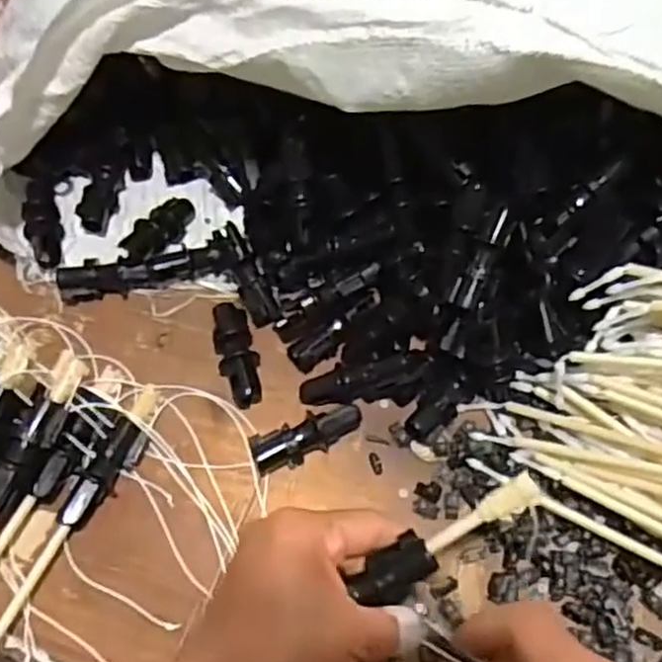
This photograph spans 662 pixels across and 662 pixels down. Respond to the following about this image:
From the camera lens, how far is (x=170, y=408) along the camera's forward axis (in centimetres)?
44.0

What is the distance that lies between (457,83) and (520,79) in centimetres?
2.9

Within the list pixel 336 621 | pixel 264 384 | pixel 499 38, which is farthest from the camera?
pixel 264 384

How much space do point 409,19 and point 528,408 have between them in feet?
0.748

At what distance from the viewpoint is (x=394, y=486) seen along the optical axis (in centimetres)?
42.2

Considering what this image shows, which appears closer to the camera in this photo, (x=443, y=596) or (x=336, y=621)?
(x=336, y=621)

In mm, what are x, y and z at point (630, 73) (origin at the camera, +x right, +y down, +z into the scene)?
(135, -116, 327)

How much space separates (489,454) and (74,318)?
27.6 centimetres

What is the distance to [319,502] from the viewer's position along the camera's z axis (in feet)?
1.372

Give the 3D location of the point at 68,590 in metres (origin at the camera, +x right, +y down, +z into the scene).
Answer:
(-0.144, 0.142, 0.395)

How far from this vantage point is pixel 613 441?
40.7 centimetres

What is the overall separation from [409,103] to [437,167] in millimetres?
70

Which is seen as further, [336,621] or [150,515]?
[150,515]

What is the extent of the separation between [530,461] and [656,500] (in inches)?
2.75

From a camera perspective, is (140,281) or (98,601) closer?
(98,601)

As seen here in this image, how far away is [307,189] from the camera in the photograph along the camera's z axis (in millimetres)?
443

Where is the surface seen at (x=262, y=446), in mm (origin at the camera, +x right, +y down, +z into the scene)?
(-39, 66, 412)

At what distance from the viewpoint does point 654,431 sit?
0.401 m

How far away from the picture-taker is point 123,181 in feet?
1.655

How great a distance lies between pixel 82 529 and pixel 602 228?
1.093 ft

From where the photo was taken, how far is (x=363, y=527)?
1.033 ft

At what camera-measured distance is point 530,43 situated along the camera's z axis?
32.8 cm

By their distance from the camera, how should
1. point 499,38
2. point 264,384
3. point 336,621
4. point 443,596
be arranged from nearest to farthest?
point 336,621 → point 499,38 → point 443,596 → point 264,384
